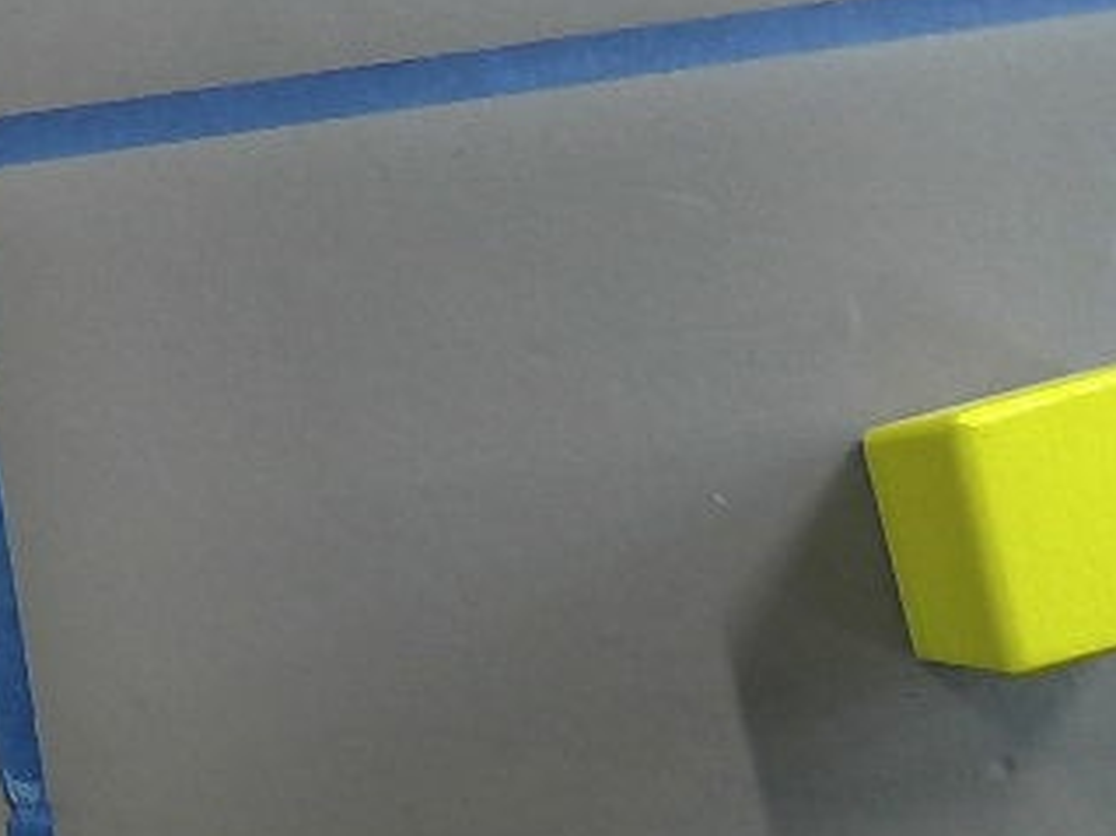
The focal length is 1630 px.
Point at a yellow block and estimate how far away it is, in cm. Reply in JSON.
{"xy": [1065, 522], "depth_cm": 29.3}
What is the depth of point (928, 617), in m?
0.325
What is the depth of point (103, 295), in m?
0.332
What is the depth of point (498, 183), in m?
0.334
